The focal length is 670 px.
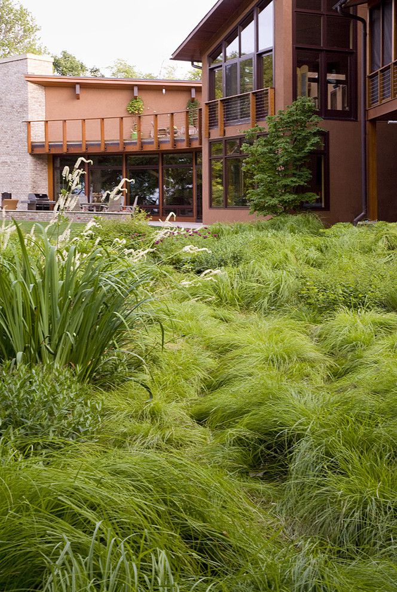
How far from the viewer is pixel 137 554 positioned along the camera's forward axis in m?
2.16

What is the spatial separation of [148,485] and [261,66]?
17.8 meters

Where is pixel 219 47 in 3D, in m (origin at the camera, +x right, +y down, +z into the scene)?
(0.65, -7.79, 21.09)

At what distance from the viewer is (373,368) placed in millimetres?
4543

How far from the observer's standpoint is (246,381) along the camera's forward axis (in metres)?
4.29

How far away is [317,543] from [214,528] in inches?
14.9

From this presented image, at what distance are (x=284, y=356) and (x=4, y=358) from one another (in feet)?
6.55

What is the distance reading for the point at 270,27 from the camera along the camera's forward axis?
18.1 m

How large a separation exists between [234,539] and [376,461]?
0.95 m

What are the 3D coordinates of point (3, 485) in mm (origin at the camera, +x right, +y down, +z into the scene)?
(-669, 649, 2307)

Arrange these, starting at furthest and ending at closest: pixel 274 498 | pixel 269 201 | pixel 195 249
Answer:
pixel 269 201 > pixel 195 249 > pixel 274 498

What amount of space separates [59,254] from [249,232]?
23.6ft

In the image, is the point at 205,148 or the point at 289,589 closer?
the point at 289,589

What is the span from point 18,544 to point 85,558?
22cm

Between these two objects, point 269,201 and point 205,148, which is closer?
point 269,201

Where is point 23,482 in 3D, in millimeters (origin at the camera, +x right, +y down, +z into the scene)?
(-607, 644, 2328)

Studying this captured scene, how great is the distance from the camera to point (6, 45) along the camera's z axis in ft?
157

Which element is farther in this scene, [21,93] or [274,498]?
[21,93]

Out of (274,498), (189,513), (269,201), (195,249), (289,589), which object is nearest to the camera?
(289,589)

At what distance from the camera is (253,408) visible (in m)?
3.82

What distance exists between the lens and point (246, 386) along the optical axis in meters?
4.11

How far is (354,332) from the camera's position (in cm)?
551

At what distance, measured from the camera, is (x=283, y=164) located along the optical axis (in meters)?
16.0
